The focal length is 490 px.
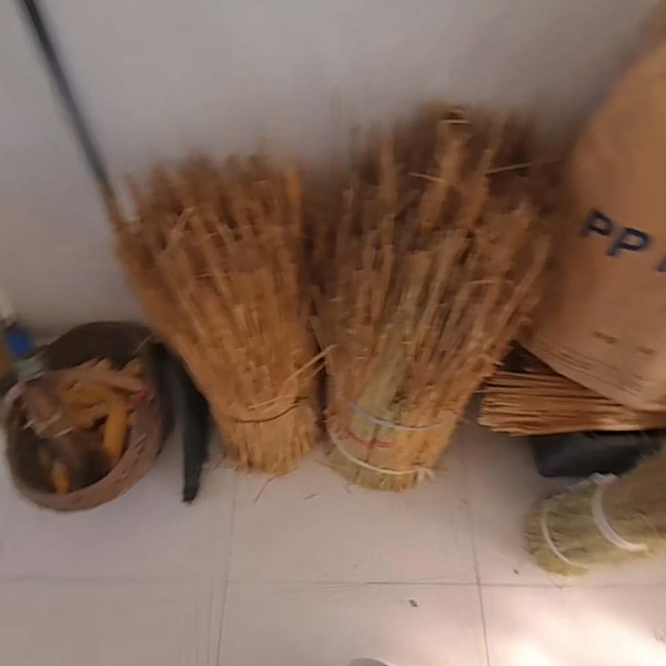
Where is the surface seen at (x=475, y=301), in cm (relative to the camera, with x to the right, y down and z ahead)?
(18.5, -4.0, 62.9)

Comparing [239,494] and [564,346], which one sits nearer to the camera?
[564,346]

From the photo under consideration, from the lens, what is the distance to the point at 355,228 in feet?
2.201

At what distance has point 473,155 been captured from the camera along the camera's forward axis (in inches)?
23.54

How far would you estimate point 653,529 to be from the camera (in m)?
0.721

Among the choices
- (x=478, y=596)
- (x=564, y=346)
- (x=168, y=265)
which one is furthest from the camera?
(x=478, y=596)

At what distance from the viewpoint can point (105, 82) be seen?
2.196 feet

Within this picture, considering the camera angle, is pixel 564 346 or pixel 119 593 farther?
pixel 119 593

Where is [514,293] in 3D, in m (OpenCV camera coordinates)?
(0.250, -0.054, 0.669)

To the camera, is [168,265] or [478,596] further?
[478,596]

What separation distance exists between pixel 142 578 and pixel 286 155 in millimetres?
1015

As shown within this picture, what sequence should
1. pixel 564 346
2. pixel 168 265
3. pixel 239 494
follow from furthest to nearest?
1. pixel 239 494
2. pixel 564 346
3. pixel 168 265

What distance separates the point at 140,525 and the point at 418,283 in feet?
3.190

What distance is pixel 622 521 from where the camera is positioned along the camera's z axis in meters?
0.803

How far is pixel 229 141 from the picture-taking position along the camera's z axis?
77.3cm

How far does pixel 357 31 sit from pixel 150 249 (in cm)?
41.5

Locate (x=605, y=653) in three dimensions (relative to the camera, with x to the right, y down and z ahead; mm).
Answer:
(562, 661, 1003)

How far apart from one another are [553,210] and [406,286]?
0.232 m

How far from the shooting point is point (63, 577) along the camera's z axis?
115.8 centimetres

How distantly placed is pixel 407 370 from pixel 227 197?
389mm

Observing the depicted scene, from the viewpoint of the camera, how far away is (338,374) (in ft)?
3.126

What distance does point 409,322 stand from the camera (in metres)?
0.686

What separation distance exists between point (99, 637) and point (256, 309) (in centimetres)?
89.3
